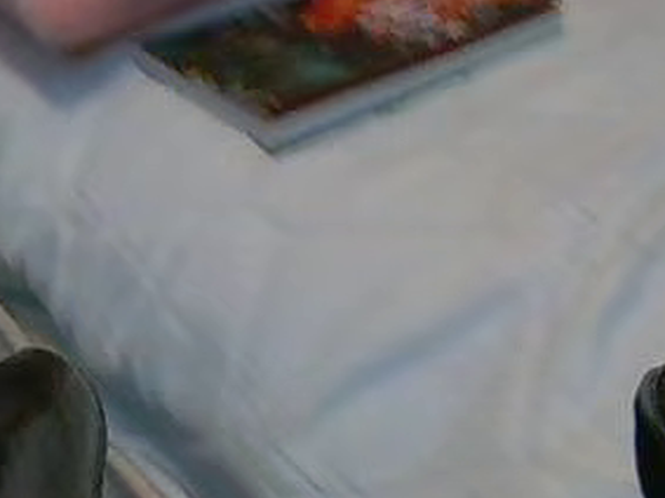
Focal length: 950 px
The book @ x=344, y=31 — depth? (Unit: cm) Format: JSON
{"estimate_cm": 52.1}
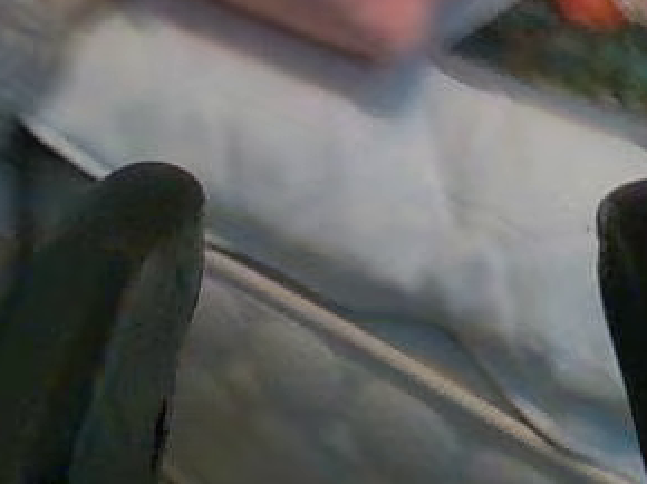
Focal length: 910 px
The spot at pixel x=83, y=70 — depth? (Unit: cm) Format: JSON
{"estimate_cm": 56.5}
